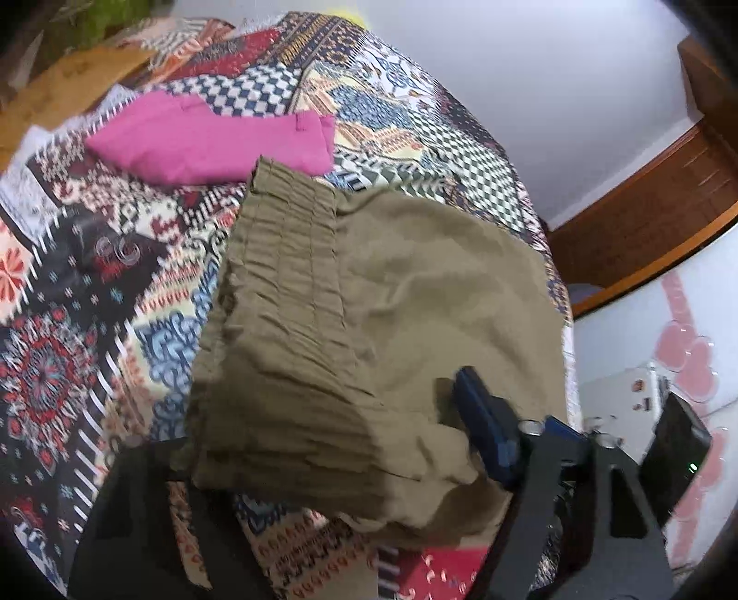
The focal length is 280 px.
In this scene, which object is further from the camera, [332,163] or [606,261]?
[606,261]

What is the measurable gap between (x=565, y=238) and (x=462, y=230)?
229.5 cm

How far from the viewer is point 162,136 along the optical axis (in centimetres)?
17.6

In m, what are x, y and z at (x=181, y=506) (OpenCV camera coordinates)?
(-0.079, 0.087, 0.074)

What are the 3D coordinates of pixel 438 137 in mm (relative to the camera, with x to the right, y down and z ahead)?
(121, -283, 437)

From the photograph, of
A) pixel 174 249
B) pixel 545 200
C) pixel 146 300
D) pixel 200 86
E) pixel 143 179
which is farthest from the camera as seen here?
pixel 545 200

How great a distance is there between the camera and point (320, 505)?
0.078 metres

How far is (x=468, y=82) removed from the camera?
1.106m

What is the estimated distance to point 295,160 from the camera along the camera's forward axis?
23.0 centimetres

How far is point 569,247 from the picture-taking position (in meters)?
1.862

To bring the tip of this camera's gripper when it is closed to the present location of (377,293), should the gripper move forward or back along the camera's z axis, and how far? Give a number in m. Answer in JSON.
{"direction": "forward", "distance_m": 0.022}

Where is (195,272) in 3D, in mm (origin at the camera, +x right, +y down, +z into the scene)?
(-92, -13, 129)

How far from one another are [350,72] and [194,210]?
39.8cm

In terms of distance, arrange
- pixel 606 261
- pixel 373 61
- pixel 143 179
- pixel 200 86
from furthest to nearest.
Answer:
pixel 606 261
pixel 373 61
pixel 200 86
pixel 143 179

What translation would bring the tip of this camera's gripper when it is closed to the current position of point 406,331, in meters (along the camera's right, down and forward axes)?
(0.020, -0.017, 0.021)

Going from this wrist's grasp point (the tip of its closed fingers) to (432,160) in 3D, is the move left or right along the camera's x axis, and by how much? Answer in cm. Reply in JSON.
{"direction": "right", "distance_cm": 7.9}

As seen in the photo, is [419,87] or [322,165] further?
[419,87]

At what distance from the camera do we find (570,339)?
1.194 ft

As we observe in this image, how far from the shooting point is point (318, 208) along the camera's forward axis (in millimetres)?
156

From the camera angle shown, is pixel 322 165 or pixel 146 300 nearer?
pixel 146 300

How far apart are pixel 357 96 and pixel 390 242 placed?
27.9 centimetres

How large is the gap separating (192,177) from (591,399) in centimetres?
126.0

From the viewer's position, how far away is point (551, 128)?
1.269m

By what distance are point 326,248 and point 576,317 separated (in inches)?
60.67

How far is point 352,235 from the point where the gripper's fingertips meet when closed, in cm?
8.1

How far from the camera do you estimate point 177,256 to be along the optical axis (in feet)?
0.403

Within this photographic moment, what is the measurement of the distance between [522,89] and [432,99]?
117.7 cm
